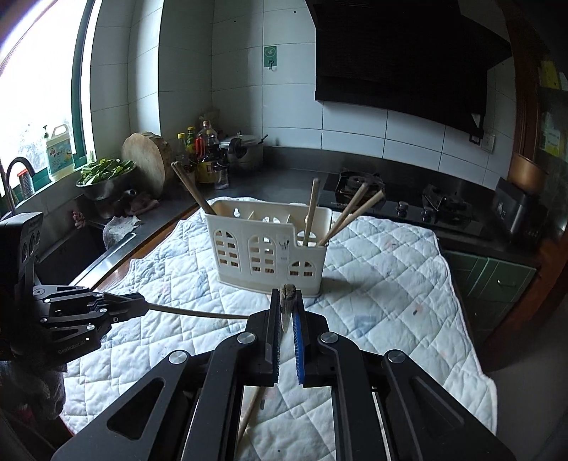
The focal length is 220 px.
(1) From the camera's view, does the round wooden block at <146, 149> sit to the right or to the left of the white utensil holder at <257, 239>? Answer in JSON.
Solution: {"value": "left"}
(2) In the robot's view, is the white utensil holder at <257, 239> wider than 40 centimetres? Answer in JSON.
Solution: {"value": false}
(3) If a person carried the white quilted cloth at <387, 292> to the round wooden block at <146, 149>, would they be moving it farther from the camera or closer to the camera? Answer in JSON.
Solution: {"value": "farther"}
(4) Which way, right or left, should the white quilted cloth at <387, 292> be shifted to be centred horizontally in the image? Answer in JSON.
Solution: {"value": "left"}
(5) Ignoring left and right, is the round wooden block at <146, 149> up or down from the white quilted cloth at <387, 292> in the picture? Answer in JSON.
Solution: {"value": "up"}
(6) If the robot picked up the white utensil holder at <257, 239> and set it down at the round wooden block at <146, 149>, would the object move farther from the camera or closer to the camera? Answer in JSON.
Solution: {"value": "farther"}
